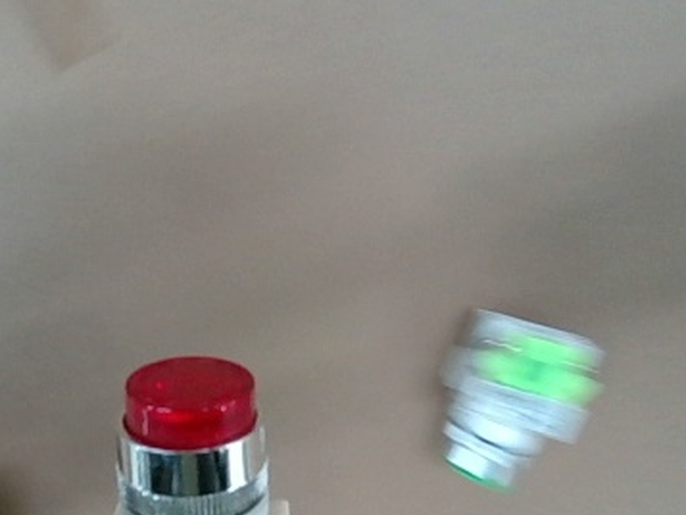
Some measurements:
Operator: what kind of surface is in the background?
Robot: a plain brownish-grey surface
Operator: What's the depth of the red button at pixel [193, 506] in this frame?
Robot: 132mm
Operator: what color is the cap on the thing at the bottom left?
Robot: it's a see-through red.
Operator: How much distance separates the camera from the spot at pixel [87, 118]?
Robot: 260mm
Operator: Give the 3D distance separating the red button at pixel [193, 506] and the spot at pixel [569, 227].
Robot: 198mm
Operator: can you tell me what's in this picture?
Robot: a red-capped part with a shiny metal collar at the bottom left, and a blurry silver and white part with bright green on it at the right, against a plain brownish-grey surface.
